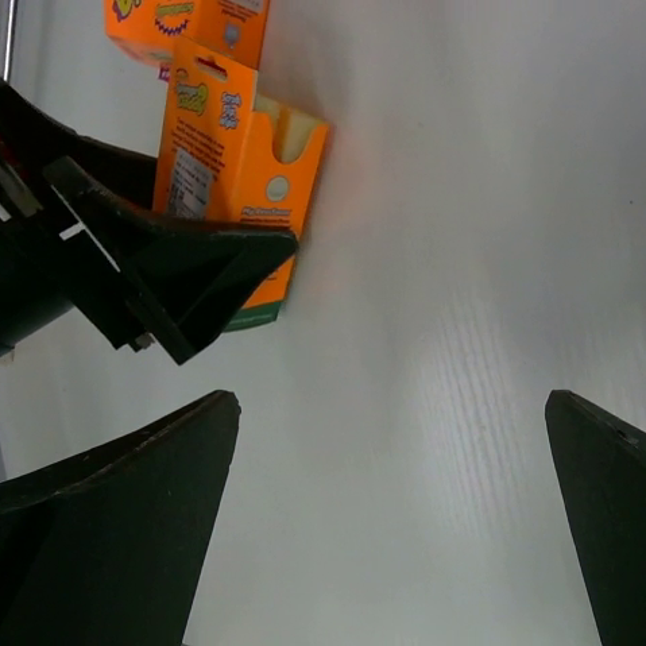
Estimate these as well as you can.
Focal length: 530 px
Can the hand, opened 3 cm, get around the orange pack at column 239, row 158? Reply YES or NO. NO.
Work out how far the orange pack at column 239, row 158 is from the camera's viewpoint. 23.6 cm.
